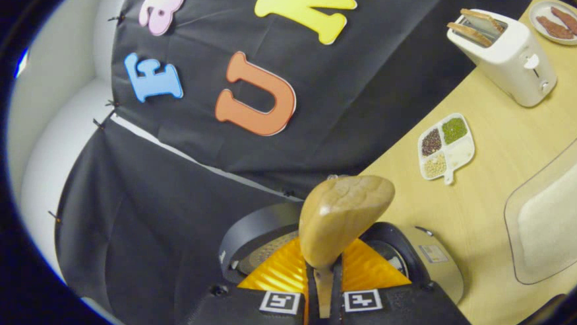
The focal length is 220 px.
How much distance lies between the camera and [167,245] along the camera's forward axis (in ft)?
2.835

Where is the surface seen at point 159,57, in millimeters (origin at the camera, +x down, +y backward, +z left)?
(-488, -683, 584)

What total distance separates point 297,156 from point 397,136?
1.371 ft

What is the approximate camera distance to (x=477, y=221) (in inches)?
10.86

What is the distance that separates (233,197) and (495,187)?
90.3cm

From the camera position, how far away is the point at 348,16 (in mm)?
465

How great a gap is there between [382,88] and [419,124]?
184 millimetres

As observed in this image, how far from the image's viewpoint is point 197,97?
80.0 centimetres

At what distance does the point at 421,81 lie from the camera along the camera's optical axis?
1.760 ft

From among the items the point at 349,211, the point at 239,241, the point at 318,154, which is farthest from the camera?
the point at 318,154

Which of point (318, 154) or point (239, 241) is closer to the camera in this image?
point (239, 241)

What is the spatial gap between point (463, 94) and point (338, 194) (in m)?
0.602

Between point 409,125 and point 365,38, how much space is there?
385mm

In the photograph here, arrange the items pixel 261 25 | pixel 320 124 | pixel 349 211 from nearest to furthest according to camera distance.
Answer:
pixel 349 211, pixel 261 25, pixel 320 124

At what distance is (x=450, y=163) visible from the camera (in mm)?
394

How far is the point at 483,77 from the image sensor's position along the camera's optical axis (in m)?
0.338

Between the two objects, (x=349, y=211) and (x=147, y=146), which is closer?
(x=349, y=211)

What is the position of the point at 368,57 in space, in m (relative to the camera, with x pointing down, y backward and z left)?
(-0.364, -0.541, -0.236)

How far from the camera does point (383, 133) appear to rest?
721 mm

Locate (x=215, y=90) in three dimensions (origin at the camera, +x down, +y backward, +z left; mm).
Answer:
(-311, -763, 298)

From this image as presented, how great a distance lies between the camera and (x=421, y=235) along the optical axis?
302 mm

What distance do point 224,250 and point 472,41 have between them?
0.574m

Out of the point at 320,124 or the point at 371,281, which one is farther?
the point at 320,124
